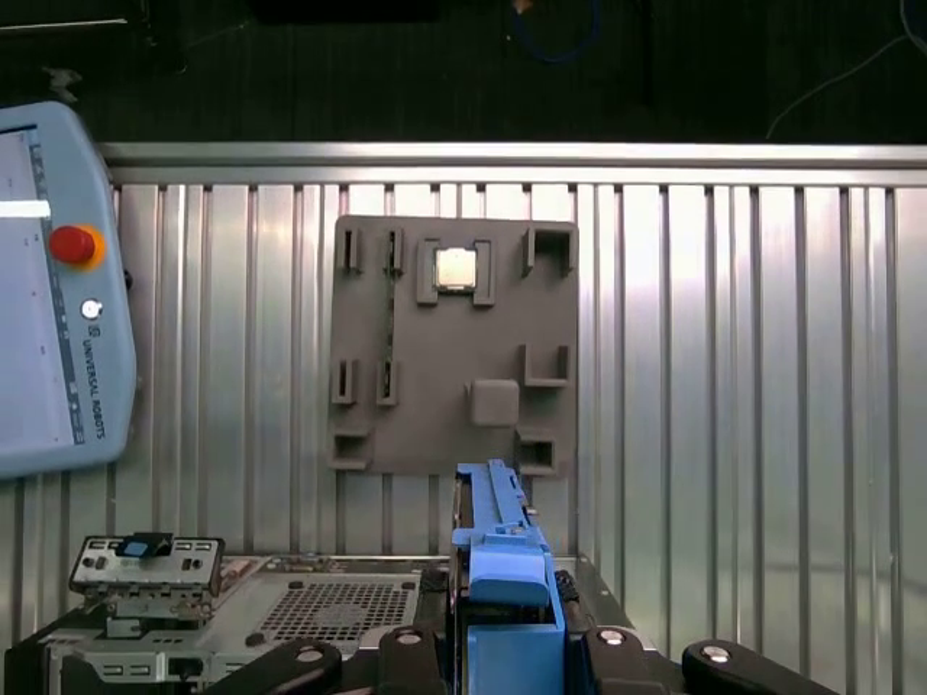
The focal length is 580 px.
Question: Moving a pointer leftward across the image, is the teach pendant reached after the small silver chip at (x=458, y=270)?
Answer: Yes

Question: Which statement about distance from the camera is true: the teach pendant is nearer or the disk is nearer?
Answer: The disk is nearer

Question: Which word wrongly describes where the teach pendant is relative to the disk, left or right?
Answer: Right

Question: If a slot were cut just big enough for the small silver chip at (x=458, y=270) to pass through lying flat, could the holder plate at (x=452, y=390) also pass through it?
Answer: No

Question: Should the photographer's focus distance for the disk be set farther or nearer compared with that for the small silver chip at (x=458, y=270)?
Answer: Nearer

